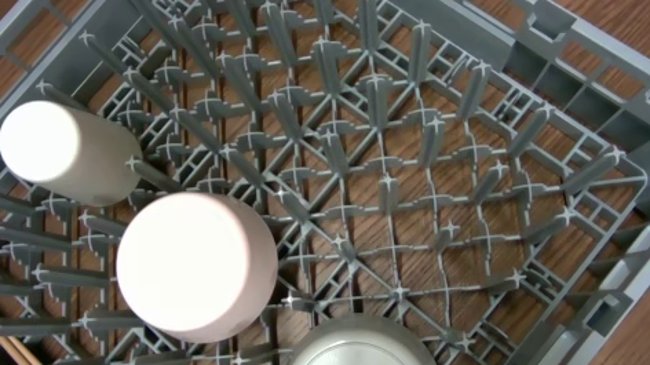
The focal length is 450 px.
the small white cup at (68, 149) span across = 6.2 centimetres
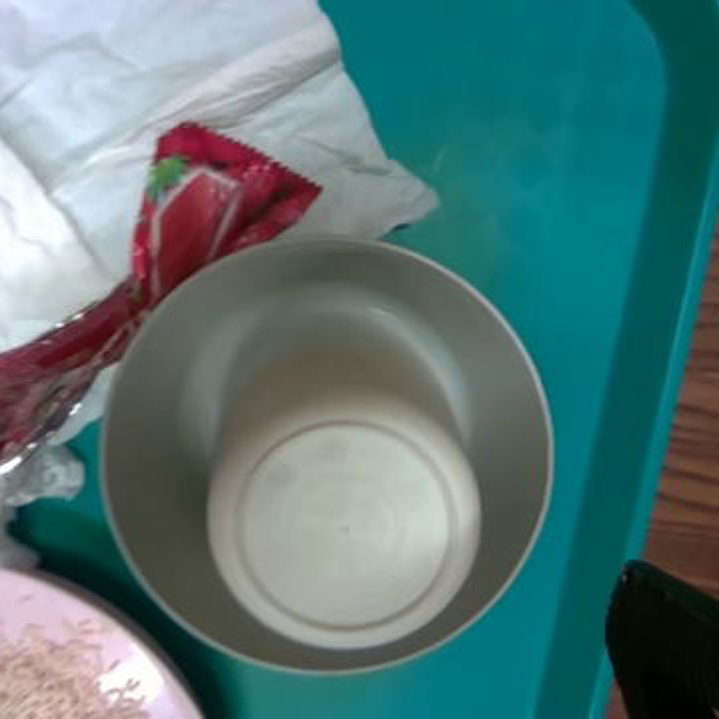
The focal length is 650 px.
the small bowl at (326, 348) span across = 12.0 centimetres
